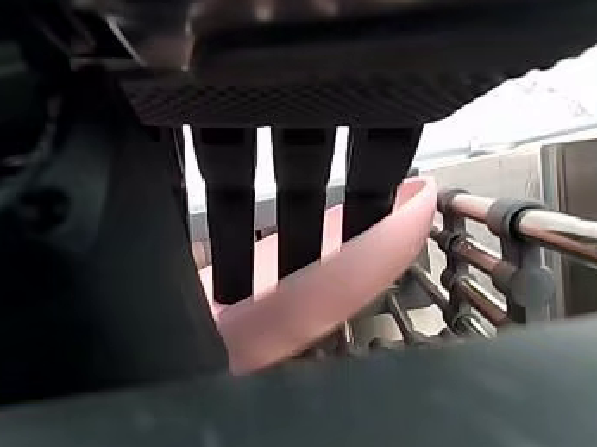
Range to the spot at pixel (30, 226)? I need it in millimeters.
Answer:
~48 mm
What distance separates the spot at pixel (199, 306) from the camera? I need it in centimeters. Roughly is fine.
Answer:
~7 cm
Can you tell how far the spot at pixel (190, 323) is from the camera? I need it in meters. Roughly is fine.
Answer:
~0.06 m
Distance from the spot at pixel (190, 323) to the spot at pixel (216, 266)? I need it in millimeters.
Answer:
~72 mm
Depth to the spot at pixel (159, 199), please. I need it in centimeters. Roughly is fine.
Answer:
~6 cm
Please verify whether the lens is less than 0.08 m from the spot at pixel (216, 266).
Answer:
no
